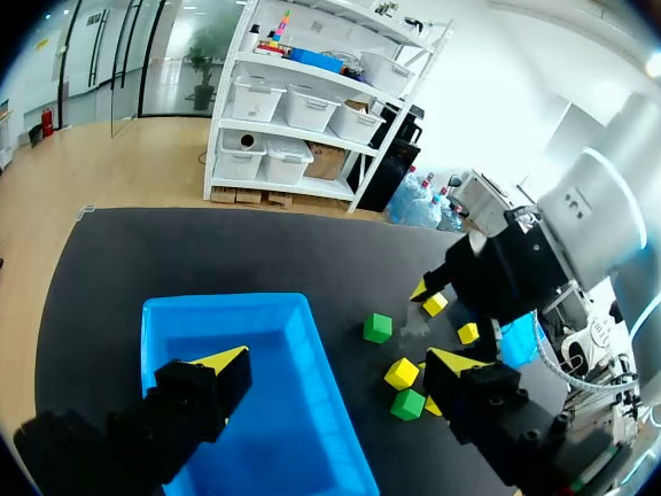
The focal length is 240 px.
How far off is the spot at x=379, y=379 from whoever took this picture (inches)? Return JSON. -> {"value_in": 11.2}
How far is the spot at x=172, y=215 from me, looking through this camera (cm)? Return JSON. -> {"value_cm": 34.6}
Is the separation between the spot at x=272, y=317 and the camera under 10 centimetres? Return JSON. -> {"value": false}
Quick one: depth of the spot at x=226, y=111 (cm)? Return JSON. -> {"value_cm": 119.0}
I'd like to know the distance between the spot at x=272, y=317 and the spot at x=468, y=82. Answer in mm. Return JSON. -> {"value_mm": 2717}
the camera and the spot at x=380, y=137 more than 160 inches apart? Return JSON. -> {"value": false}
